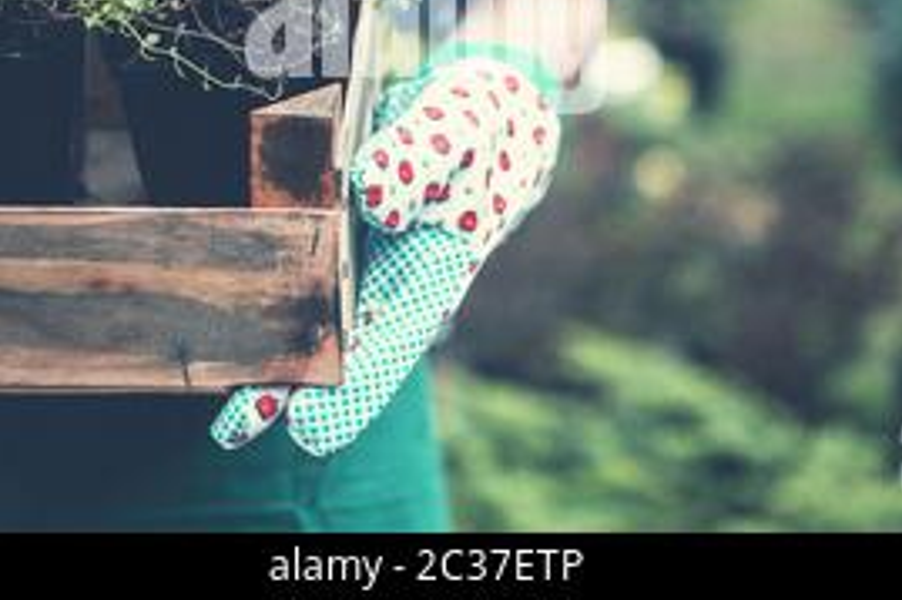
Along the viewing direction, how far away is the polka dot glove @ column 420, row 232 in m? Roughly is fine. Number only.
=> 1.4
